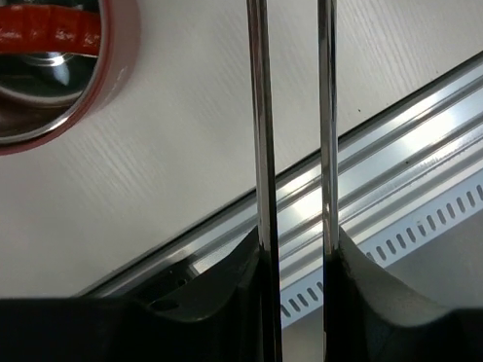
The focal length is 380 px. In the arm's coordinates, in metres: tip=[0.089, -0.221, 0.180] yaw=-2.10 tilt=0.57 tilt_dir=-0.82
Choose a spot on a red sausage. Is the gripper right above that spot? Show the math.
Red sausage: pixel (19, 28)
Where the gripper would land: (262, 142)
Error right in the image ≈ -0.145 m
Error up in the image ≈ 0.085 m
Image right, in the arm's axes = (cos(yaw), sin(yaw)) = (cos(-2.10), sin(-2.10)) = (-0.505, -0.863)
Image up, in the arm's axes = (-sin(yaw), cos(yaw)) = (0.863, -0.505)
Move = error right × image right + error up × image up = -0.145 × (-0.505, -0.863) + 0.085 × (0.863, -0.505) = (0.147, 0.082) m
New position = tip + move = (0.089, -0.221) + (0.147, 0.082) = (0.236, -0.139) m
Length of the move = √(0.147² + 0.082²) = 0.168 m
Lined up (within 0.02 m)? 0.168 ≥ 0.02, so no
